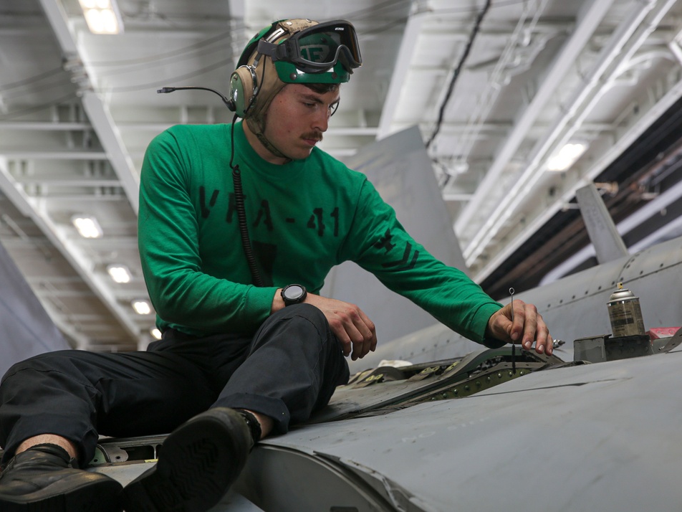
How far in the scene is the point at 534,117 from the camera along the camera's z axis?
25.6 feet

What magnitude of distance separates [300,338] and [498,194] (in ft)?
31.8

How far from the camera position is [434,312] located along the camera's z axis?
1.77 m

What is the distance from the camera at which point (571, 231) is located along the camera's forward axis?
10.1m

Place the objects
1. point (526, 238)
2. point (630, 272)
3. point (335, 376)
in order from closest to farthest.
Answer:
1. point (335, 376)
2. point (630, 272)
3. point (526, 238)

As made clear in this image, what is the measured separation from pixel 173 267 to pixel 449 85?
613 cm

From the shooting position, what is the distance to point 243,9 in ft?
18.9

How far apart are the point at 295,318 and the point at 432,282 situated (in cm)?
57

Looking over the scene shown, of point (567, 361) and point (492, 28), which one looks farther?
point (492, 28)

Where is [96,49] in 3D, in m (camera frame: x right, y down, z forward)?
(-2.45, -2.07, 6.52)

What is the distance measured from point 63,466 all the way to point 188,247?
1.89 feet

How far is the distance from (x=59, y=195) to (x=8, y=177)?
3.23ft

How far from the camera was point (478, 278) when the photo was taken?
13936mm

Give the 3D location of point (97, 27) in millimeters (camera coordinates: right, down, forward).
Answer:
(-2171, -2030, 5787)

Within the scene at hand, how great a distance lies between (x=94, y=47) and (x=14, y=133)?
2.53 meters

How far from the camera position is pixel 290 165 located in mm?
1764

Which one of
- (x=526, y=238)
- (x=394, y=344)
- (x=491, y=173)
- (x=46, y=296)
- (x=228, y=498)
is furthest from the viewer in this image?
(x=46, y=296)

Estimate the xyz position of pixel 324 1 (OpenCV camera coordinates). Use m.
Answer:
(-0.15, -2.33, 5.96)

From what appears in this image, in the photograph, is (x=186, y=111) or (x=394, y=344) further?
(x=186, y=111)

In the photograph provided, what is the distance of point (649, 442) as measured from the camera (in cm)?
69

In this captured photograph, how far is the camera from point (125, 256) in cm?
1195

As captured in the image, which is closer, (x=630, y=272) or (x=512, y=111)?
(x=630, y=272)

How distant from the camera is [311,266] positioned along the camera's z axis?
68.8 inches
